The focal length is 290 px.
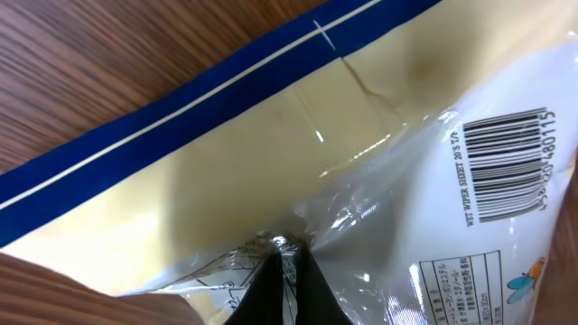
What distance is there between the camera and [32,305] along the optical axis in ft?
0.316

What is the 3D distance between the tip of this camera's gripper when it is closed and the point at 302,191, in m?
0.025

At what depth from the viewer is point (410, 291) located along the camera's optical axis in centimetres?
14.4

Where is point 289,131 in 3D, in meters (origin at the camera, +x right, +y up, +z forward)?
(0.000, 0.009, 0.082)

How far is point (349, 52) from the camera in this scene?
0.073 m

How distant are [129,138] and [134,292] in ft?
0.211

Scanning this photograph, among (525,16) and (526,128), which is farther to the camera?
(526,128)

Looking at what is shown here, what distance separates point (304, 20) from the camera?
0.065m

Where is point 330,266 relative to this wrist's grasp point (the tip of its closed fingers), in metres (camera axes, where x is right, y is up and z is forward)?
(0.018, -0.010, 0.027)

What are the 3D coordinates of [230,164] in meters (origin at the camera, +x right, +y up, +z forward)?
(-0.017, -0.001, 0.084)

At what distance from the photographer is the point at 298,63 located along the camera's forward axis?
72 millimetres

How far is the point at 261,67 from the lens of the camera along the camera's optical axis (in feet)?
0.228

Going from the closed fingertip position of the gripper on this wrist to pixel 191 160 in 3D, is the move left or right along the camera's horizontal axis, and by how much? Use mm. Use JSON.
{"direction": "left", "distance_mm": 26}

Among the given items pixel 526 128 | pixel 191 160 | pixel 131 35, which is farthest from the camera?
pixel 526 128

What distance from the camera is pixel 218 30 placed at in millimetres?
62

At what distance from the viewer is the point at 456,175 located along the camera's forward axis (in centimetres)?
10.9

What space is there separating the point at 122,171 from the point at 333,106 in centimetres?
5.9

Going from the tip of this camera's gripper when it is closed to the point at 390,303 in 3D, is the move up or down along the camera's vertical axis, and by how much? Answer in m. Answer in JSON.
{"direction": "down", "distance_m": 0.036}

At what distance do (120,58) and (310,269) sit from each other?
0.219 ft

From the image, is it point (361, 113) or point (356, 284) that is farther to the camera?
point (356, 284)

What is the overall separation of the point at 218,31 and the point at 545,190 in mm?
145

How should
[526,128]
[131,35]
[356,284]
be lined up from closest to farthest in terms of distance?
[131,35] < [526,128] < [356,284]

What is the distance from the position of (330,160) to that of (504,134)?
6.5 centimetres

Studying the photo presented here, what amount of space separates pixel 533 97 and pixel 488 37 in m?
0.032

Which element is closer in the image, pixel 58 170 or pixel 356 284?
pixel 58 170

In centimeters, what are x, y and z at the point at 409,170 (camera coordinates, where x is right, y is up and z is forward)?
(4.2, -0.3, 10.3)

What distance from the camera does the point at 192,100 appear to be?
0.070 m
